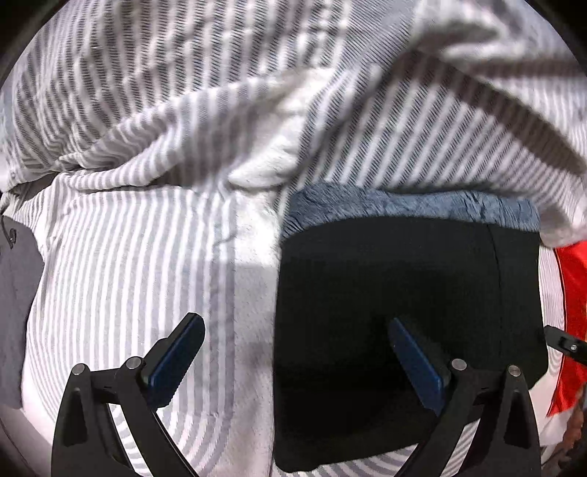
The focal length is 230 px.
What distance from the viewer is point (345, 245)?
17.6cm

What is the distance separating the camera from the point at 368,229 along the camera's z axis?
17.5 cm

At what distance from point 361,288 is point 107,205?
27.2 cm

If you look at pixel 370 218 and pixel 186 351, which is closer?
pixel 186 351

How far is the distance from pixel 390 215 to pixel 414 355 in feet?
0.410

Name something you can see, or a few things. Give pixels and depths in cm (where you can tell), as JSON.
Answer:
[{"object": "blue patterned garment", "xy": [404, 207], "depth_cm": 17.7}, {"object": "black pants", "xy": [391, 269], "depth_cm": 16.2}, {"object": "grey cloth", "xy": [15, 312]}, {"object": "grey-and-white striped duvet", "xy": [257, 121]}]

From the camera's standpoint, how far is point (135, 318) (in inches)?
6.50

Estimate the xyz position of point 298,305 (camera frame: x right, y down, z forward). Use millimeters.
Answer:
(3, 43, 170)

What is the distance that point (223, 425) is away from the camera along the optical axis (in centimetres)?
15.4

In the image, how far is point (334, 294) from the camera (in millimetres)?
164

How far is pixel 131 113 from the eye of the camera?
131 millimetres

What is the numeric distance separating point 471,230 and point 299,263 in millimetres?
176

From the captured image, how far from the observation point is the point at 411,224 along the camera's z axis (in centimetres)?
17.4

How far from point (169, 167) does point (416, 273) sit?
9.50 inches

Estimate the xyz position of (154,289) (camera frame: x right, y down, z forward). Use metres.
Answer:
(-0.129, 0.038, 0.179)

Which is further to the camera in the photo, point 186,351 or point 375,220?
point 375,220

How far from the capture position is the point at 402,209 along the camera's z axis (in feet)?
0.580
